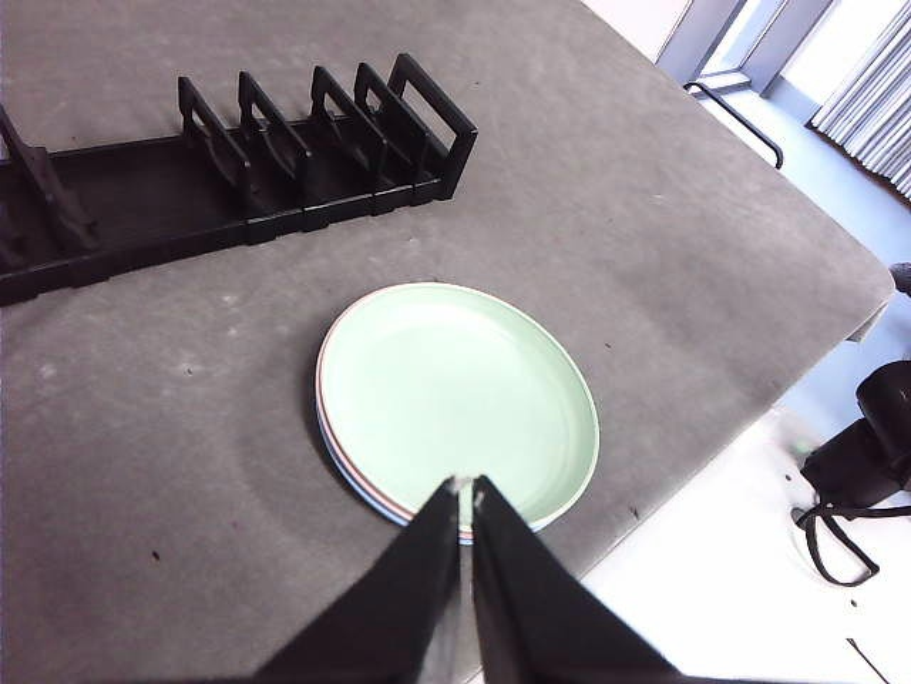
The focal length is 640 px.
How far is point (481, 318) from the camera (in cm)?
52.1
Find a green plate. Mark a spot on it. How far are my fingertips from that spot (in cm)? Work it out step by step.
Where the fingertips would meet: pixel (471, 498), depth ≈ 12.3 cm
Green plate: pixel (441, 384), depth ≈ 48.6 cm
Forward = object depth − fingertip depth = 48.6 − 12.3 = 36.3 cm
Right of the fingertips ≈ -2.0 cm
Down from the fingertips ≈ 0.1 cm
Straight-line distance = √(forward² + right² + down²) = √(36.3² + (-2.0)² + 0.1²) = 36.4 cm
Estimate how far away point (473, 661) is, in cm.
37.5
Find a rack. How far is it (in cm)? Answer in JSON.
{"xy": [90, 214], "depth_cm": 47.0}
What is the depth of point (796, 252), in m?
0.813
